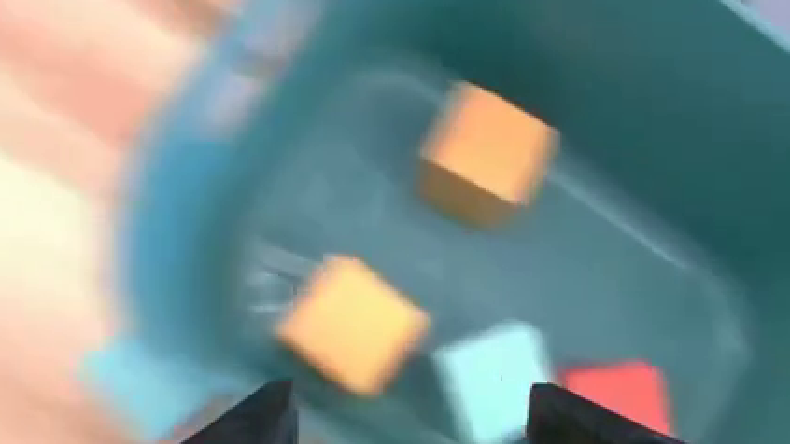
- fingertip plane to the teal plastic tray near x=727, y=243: 0.10 meters.
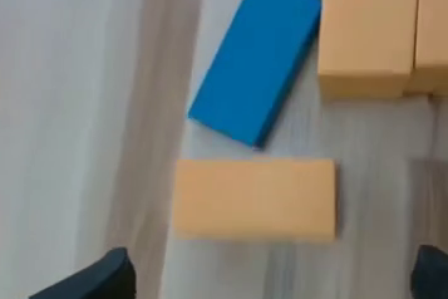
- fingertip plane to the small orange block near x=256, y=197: 0.03 meters.
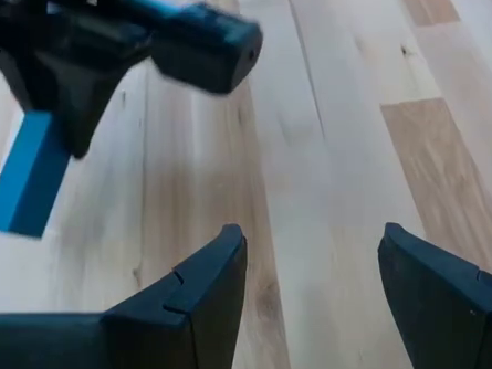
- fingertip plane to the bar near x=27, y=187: 0.06 meters.
